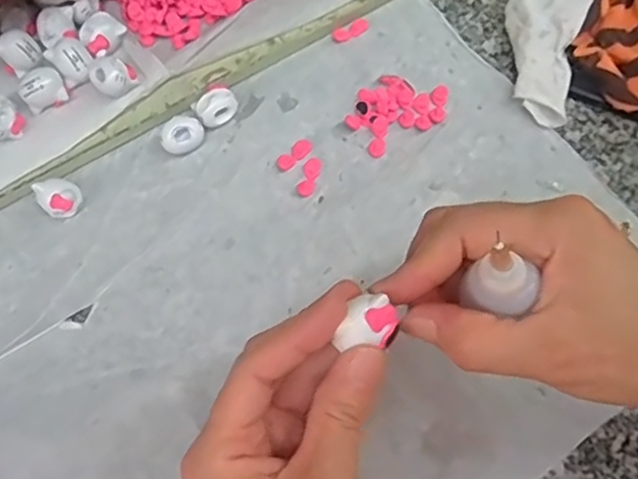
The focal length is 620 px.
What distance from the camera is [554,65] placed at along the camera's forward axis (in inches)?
15.21

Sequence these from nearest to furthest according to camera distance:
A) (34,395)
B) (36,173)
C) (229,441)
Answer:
1. (229,441)
2. (34,395)
3. (36,173)

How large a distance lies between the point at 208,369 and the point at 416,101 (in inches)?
8.04

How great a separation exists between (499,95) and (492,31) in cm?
4.8

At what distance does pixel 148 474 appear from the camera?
0.317 meters

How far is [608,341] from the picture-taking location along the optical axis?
212mm

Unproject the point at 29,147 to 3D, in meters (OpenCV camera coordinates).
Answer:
(-0.169, -0.054, 0.354)

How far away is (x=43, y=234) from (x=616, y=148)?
13.64 inches

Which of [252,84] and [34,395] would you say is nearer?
[34,395]

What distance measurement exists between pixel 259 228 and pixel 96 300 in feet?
0.330

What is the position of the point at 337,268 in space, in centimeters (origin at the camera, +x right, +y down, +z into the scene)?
(1.0, 1.6, 35.3)

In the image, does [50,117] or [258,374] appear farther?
[50,117]

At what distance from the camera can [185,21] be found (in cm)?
38.0

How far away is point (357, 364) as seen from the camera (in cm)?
22.4

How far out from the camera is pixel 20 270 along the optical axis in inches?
13.75

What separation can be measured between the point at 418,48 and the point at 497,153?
8.6 centimetres

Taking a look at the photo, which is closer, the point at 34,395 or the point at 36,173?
the point at 34,395

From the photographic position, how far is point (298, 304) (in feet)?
1.140

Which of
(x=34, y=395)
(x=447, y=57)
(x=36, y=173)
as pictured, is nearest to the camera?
(x=34, y=395)

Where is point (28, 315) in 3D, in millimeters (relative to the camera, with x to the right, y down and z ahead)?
(-162, 43, 340)

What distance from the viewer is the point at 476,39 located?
1.345 ft

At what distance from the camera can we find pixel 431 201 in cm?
37.2

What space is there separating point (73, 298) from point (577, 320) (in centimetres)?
26.0
